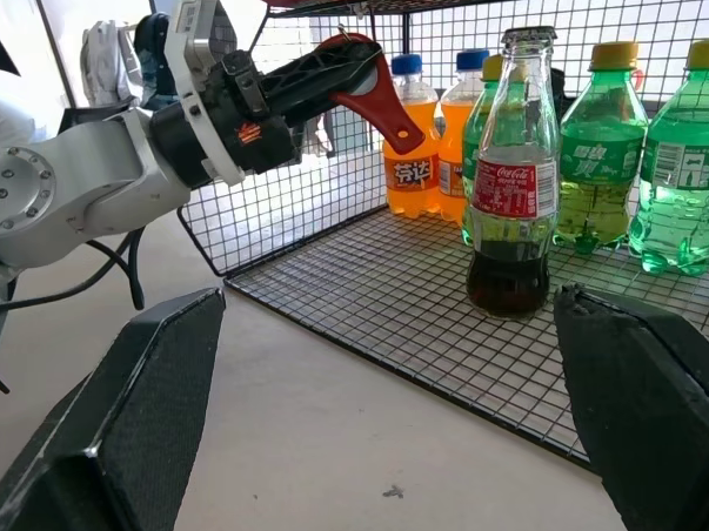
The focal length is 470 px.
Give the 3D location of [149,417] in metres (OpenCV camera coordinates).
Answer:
(-0.029, 0.022, 0.066)

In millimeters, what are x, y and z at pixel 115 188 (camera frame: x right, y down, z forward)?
(-128, -41, 242)

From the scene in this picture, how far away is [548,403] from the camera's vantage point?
0.248 meters

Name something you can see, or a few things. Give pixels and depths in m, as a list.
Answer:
- red bottle opener (376, 86): 0.274 m

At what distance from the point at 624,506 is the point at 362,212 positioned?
0.442 meters

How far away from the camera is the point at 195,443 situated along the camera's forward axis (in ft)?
0.266

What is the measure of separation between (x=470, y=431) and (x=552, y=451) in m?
0.038

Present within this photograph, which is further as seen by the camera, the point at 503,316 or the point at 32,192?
the point at 503,316

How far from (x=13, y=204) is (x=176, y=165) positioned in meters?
0.082

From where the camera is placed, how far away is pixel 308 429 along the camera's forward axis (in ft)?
0.807

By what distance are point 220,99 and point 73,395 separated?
21.5 cm

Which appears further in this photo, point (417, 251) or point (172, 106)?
point (417, 251)

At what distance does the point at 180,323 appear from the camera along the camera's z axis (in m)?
0.079

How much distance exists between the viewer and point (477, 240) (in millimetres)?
309

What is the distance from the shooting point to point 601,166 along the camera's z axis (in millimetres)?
347

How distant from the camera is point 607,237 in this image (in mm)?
374

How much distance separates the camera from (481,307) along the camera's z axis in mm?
323

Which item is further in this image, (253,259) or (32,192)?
(253,259)
